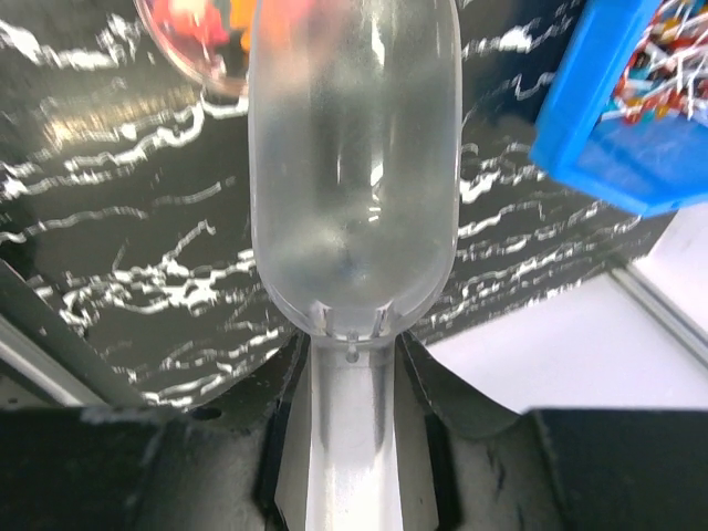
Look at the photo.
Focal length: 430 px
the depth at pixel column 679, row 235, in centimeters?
60.3 cm
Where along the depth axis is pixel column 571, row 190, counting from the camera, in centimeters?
45.2 cm
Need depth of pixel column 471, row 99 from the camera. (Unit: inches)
12.4 in
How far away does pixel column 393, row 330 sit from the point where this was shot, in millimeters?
123 mm
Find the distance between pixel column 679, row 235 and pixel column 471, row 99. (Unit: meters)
0.474 m
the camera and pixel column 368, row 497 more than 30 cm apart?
no
